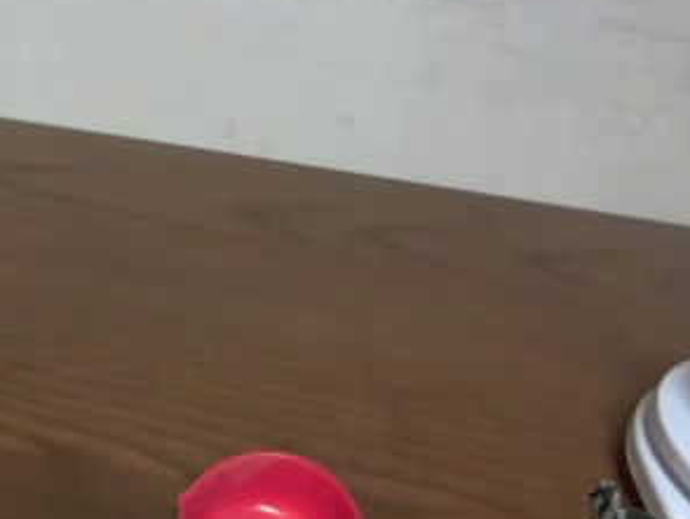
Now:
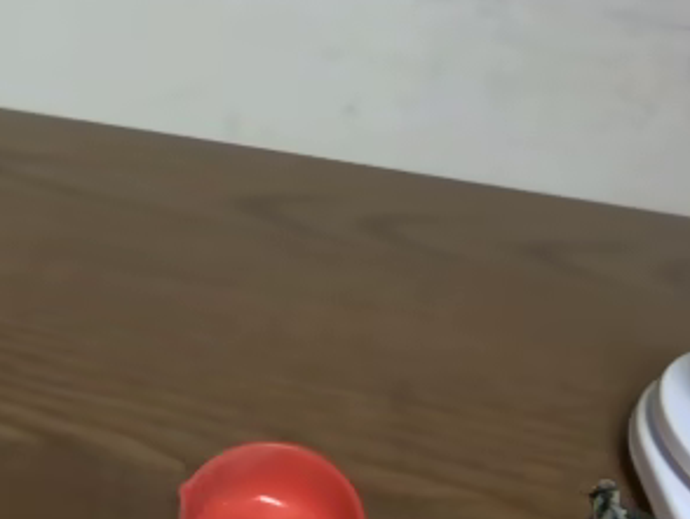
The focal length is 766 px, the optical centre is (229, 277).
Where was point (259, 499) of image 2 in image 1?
[258, 508]
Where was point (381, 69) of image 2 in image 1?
[379, 79]
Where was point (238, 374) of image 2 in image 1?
[236, 383]
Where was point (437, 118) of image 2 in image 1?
[435, 128]
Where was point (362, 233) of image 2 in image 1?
[360, 242]
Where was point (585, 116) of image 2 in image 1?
[582, 125]
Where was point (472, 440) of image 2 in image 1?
[470, 448]
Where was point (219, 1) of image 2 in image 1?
[218, 11]
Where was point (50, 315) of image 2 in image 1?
[49, 324]
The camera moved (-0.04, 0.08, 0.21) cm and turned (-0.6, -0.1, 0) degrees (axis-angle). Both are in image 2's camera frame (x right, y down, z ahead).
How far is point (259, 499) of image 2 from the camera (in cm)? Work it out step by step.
Same point in image 1: (258, 508)
Lens distortion: small
Without the rotation = (258, 508) rotated by (0.6, 0.1, 0) degrees = (259, 499)
Shift in x = 259 - 259 = 0 px, too small to triangulate
Depth ≈ 30.3 cm
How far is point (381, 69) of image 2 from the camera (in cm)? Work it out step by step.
Same point in image 1: (379, 79)
Lens distortion: small
Without the rotation = (379, 79) rotated by (0.6, 0.1, 0) degrees = (381, 70)
Shift in y = 70 - 69 = 1 px, too small to triangulate
Depth ≈ 57.9 cm
